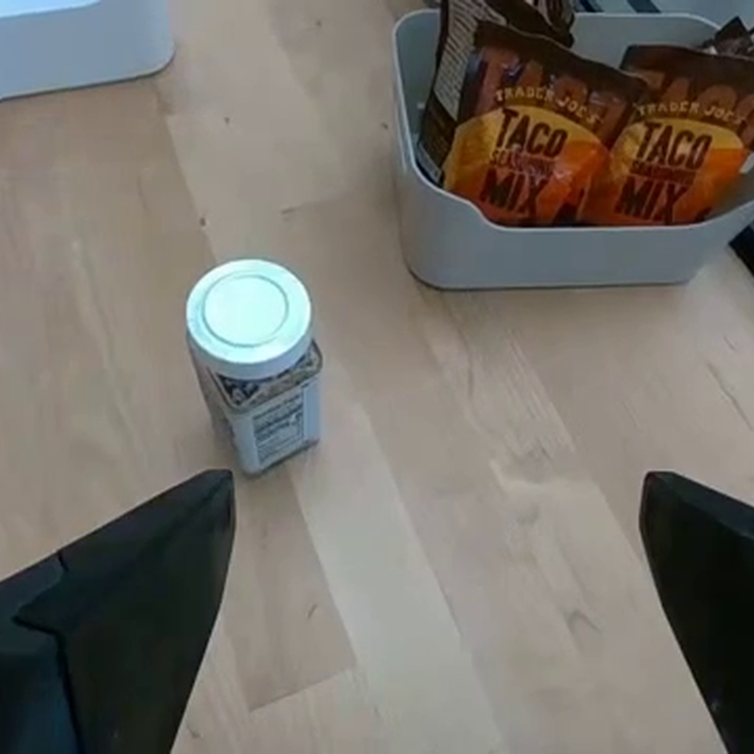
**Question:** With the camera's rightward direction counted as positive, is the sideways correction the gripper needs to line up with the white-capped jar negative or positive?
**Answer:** negative

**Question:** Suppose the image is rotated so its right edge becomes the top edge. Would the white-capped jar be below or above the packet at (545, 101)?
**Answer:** below

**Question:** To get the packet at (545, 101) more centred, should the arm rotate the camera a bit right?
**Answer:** yes

